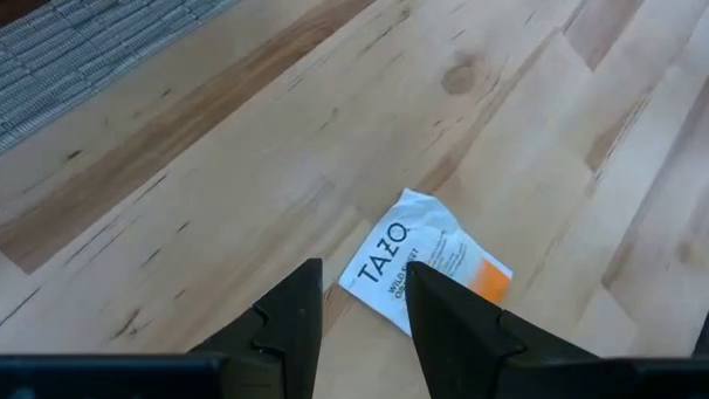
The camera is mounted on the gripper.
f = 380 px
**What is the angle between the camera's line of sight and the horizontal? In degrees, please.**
64

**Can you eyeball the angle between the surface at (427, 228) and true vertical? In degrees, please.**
85

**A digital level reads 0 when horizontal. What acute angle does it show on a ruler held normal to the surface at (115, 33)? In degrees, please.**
90

